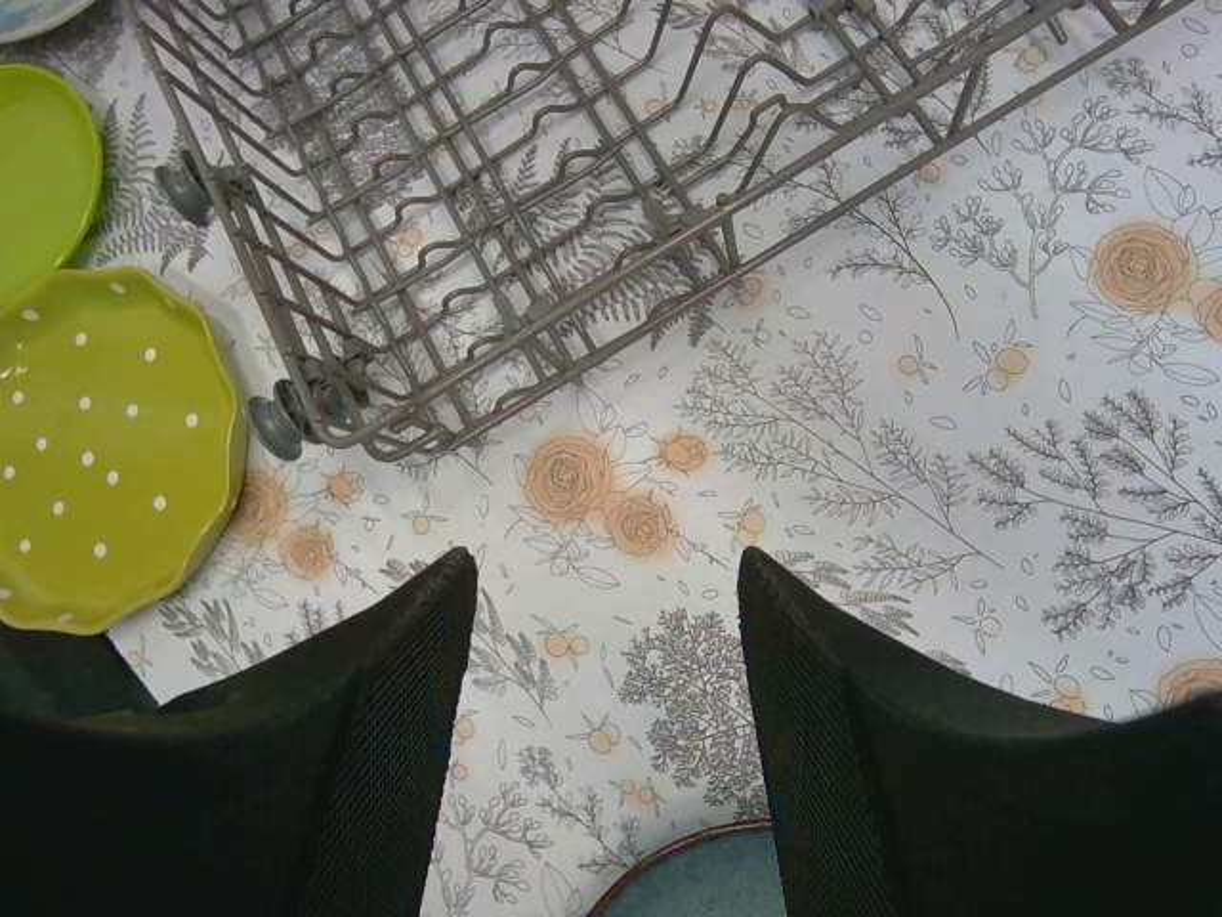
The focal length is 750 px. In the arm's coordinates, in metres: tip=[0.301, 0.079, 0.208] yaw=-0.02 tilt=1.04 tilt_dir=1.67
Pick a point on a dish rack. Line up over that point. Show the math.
Dish rack: at (468, 195)
Going straight down, the gripper lands at: (696, 574)
Gap right in the image ~ -0.113 m
Gap up in the image ~ 0.191 m
Image right, in the arm's axes = (cos(yaw), sin(yaw)) = (cos(-0.02), sin(-0.02)) = (1.000, -0.020)
Image up, in the arm's axes = (-sin(yaw), cos(yaw)) = (0.020, 1.000)
Move = gap right * image right + gap up * image up = -0.113 * (1.000, -0.020) + 0.191 * (0.020, 1.000) = (-0.109, 0.193) m
Target = tip + move = (0.301, 0.079) + (-0.109, 0.193) = (0.192, 0.272) m
Length of the move = sqrt((-0.109)**2 + 0.193**2) = 0.222 m
Already lined up (within 0.02 m)? 0.222 >= 0.02, so no
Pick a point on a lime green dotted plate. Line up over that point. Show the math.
Lime green dotted plate: at (121, 405)
Going straight down, the gripper lands at: (696, 574)
Gap right in the image ~ -0.310 m
Gap up in the image ~ 0.089 m
Image right, in the arm's axes = (cos(yaw), sin(yaw)) = (cos(-0.02), sin(-0.02)) = (1.000, -0.020)
Image up, in the arm's axes = (-sin(yaw), cos(yaw)) = (0.020, 1.000)
Move = gap right * image right + gap up * image up = -0.310 * (1.000, -0.020) + 0.089 * (0.020, 1.000) = (-0.308, 0.095) m
Target = tip + move = (0.301, 0.079) + (-0.308, 0.095) = (-0.007, 0.174) m
Length of the move = sqrt((-0.308)**2 + 0.095**2) = 0.322 m
Already lined up (within 0.02 m)? 0.322 >= 0.02, so no
